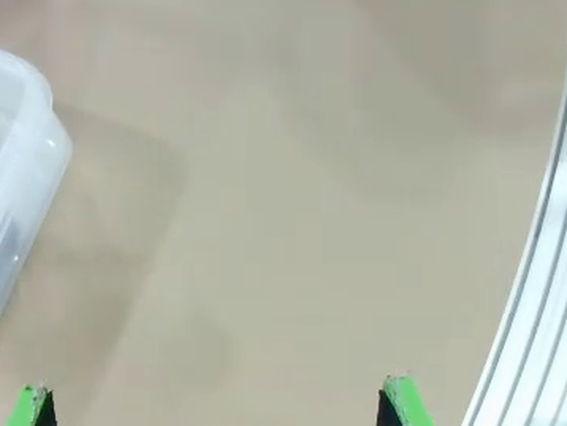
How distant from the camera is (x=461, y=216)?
451 mm

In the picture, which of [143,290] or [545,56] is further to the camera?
[545,56]

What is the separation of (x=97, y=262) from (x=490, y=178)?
1.100 ft

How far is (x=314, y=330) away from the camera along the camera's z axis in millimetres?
434

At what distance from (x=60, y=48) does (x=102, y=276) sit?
238mm

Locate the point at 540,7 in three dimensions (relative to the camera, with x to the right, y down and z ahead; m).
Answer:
(0.255, -0.202, 0.501)

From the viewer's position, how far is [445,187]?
45.8 centimetres

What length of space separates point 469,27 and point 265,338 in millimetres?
334

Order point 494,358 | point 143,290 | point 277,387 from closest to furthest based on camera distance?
1. point 277,387
2. point 143,290
3. point 494,358

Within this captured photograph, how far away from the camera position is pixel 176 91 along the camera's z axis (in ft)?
1.635

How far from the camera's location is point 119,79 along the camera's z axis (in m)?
0.506

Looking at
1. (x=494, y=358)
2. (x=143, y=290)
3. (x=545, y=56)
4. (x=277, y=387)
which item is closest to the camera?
(x=277, y=387)

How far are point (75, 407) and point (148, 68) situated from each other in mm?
307

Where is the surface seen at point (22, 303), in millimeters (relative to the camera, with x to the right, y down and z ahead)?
(-224, 77, 454)

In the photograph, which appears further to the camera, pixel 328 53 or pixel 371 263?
pixel 328 53

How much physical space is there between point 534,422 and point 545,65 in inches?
14.00

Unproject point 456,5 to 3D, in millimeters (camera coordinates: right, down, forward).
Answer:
(167, -197, 506)

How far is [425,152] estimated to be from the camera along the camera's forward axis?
1.534 feet

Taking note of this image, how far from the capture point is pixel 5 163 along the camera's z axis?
1.196 ft

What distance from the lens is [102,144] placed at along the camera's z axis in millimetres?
489

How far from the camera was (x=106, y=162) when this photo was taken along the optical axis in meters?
0.484

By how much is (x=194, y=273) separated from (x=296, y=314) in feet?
0.291

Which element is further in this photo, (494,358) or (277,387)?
(494,358)
